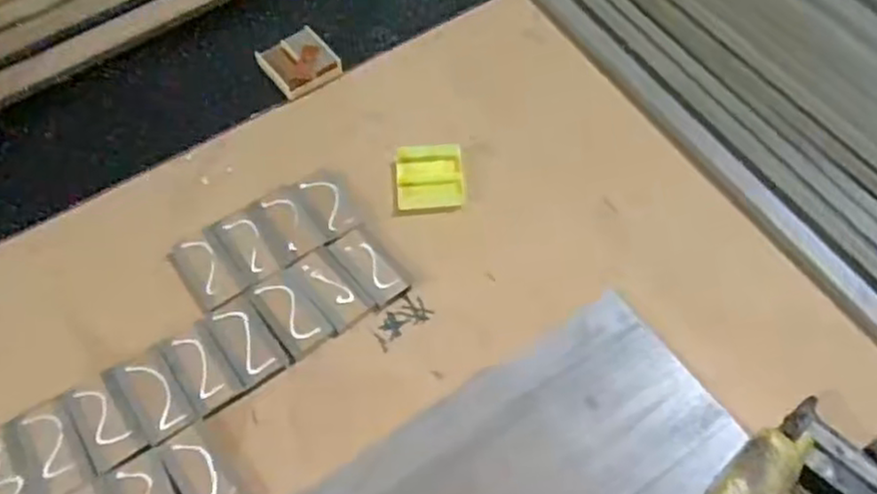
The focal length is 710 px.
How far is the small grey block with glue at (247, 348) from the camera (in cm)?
59.5
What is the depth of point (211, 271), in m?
0.633
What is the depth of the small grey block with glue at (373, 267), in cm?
63.0
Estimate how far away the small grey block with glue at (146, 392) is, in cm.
57.2
